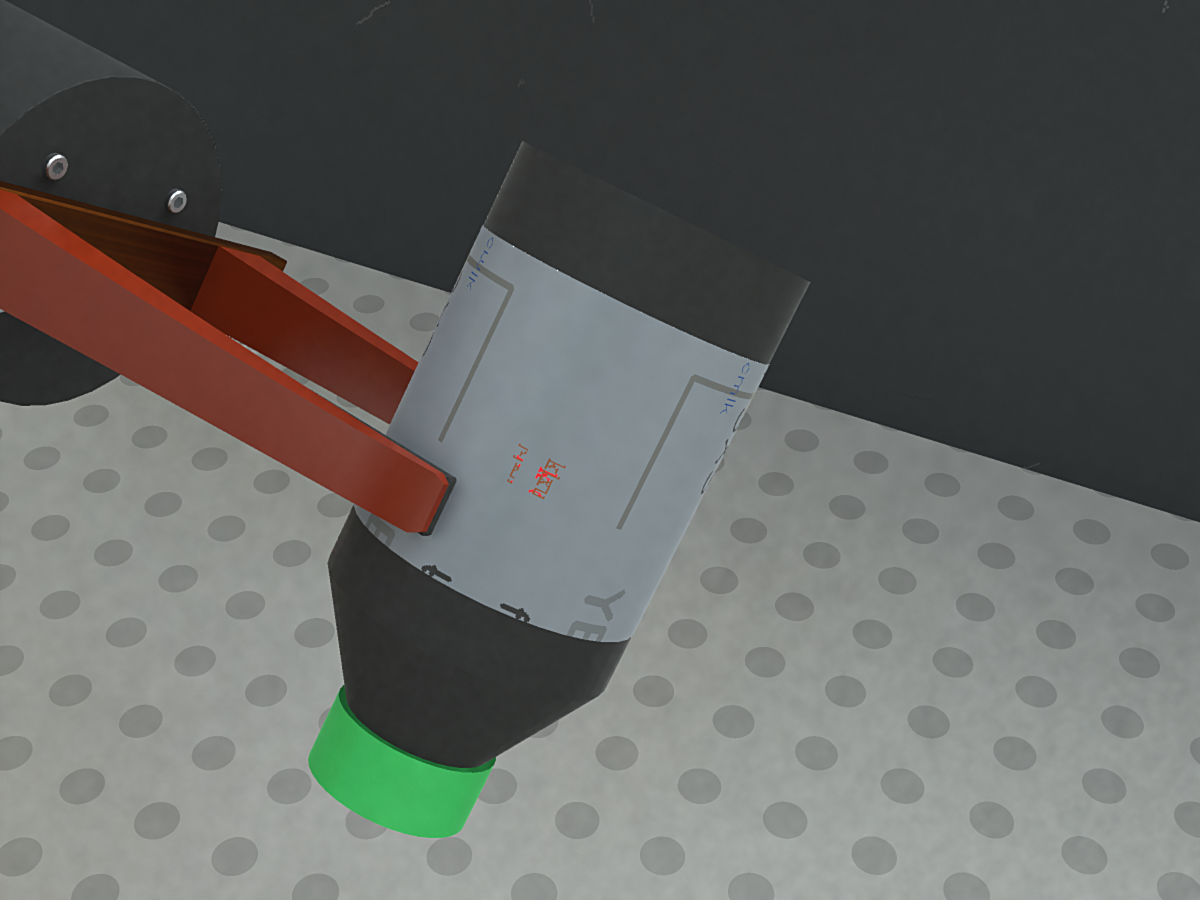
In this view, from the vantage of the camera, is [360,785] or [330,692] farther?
[330,692]

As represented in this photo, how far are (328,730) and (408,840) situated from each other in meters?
0.17

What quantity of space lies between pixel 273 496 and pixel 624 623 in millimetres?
293

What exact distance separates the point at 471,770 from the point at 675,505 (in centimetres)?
5.9

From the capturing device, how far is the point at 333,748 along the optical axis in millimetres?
262

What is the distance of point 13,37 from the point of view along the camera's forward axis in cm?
29.5

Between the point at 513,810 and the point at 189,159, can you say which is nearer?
the point at 189,159

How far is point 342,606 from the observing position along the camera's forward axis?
0.25m

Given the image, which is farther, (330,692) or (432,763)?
(330,692)

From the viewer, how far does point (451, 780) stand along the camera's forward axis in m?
0.26

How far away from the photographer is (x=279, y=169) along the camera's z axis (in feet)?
2.02

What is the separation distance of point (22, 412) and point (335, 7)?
0.599 ft

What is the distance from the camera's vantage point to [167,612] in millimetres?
482

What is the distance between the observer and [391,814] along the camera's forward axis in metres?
0.26

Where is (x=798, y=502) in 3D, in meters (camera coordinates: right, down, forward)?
(0.067, 0.018, 0.526)

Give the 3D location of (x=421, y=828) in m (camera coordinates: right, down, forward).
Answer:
(-0.030, 0.064, 0.261)

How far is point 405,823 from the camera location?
259mm
